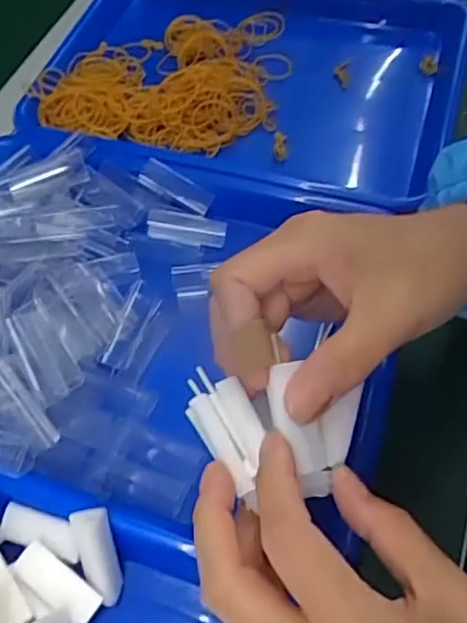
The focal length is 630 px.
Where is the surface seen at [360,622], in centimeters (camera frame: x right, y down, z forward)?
(4.1, 10.2, 21.2)

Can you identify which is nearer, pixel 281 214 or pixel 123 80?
pixel 281 214

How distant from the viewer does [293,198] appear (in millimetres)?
445

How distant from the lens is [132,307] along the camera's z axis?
38.6 cm

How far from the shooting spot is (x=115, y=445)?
355mm

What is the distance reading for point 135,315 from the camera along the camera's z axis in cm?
38.8

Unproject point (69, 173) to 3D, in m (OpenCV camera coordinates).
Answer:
(-0.114, -0.096, 0.426)

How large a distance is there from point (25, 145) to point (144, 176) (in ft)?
0.307

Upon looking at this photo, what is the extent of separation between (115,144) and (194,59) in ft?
0.448

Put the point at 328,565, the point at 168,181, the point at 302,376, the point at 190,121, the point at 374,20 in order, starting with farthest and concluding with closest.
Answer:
the point at 374,20 > the point at 190,121 > the point at 168,181 > the point at 302,376 > the point at 328,565

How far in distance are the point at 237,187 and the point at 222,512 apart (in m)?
0.257

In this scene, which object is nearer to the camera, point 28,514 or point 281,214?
point 28,514

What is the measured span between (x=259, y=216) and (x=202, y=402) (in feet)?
0.660

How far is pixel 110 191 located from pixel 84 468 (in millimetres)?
192

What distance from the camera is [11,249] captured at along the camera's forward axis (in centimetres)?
39.4

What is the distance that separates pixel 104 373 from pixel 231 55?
12.55 inches

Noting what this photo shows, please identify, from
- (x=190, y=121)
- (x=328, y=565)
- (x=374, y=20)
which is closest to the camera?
(x=328, y=565)

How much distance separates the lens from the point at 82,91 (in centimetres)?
49.2

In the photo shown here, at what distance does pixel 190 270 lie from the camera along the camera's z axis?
0.415 m

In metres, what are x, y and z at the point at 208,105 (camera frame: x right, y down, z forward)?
(-0.020, -0.162, 0.492)

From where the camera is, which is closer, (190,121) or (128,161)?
(128,161)

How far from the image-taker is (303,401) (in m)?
0.256

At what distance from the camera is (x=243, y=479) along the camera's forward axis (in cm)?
26.6
